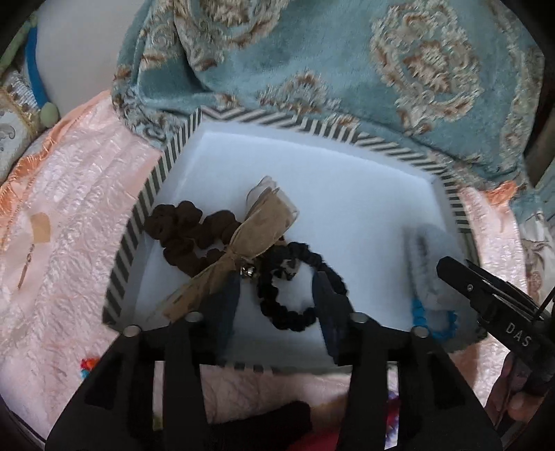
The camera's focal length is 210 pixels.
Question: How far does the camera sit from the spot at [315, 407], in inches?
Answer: 4.4

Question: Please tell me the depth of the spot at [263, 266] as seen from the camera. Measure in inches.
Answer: 5.7

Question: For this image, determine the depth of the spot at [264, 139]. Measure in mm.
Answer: 230

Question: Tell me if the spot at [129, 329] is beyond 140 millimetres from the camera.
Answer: No.

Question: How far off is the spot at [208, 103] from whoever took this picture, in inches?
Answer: 9.5

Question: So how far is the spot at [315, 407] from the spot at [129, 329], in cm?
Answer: 13.2

